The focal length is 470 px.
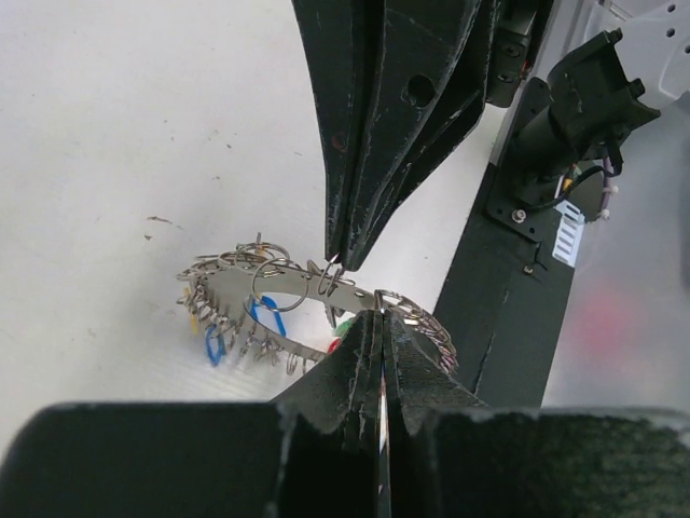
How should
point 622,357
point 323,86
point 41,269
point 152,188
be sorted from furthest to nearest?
point 622,357
point 152,188
point 41,269
point 323,86

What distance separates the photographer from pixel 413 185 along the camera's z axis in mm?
174

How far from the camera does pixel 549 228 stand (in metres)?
0.463

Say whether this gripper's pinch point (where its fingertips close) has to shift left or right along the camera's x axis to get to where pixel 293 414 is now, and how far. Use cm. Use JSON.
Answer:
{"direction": "left", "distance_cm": 1.6}

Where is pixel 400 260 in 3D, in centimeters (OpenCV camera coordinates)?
(5.0, 0.1, 41.2)

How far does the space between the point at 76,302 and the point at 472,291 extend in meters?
0.314

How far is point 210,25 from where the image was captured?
0.432m

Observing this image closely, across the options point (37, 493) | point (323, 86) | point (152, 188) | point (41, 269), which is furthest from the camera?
point (152, 188)

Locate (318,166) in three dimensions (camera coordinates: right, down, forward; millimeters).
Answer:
(-22, -81, 419)

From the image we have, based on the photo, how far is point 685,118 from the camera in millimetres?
579

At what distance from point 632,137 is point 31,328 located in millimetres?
632

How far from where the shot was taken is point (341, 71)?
12.9 cm

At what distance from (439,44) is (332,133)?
4.6 centimetres

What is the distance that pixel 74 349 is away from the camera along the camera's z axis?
1.093 feet

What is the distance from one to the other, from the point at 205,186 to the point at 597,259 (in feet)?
1.291

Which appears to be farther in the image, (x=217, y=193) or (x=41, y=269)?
(x=217, y=193)

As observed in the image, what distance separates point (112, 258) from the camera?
35.5 cm

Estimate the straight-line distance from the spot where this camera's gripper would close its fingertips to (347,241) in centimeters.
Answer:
3.5

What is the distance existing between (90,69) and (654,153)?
23.87 inches

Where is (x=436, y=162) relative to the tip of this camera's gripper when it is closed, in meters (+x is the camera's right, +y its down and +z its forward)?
(0.022, -0.056, 0.024)

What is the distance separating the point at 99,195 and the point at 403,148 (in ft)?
0.999

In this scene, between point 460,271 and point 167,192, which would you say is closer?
point 167,192

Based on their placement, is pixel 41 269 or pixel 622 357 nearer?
pixel 41 269

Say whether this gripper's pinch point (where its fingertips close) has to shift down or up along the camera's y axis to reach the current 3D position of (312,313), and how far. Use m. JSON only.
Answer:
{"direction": "down", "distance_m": 0.024}

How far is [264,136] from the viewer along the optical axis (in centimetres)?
41.4

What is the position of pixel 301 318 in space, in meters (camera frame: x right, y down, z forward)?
(-0.034, 0.047, 0.376)

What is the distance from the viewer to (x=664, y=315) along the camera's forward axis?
0.477 metres
